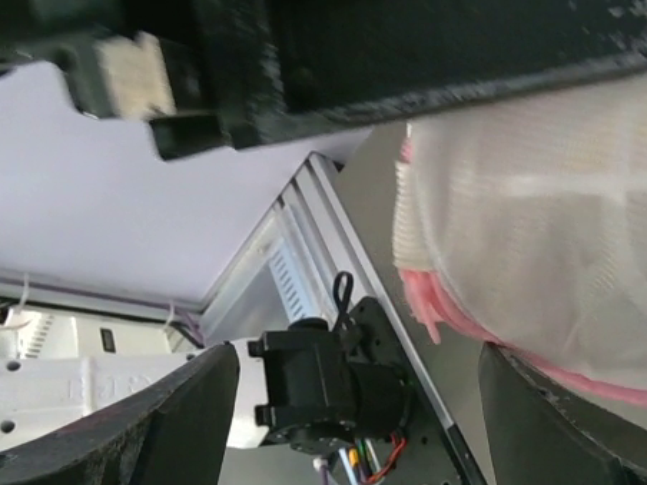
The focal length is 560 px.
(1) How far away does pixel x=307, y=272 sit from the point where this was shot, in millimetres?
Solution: Approx. 622 millimetres
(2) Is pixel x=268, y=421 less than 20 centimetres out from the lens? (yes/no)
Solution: No
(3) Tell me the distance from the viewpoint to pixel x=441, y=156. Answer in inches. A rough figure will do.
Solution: Approx. 4 inches
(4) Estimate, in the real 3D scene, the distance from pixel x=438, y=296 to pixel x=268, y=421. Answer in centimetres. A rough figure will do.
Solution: Approx. 26 centimetres
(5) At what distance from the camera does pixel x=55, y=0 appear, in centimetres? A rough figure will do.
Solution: Approx. 7 centimetres
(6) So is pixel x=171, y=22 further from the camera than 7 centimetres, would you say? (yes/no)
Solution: Yes
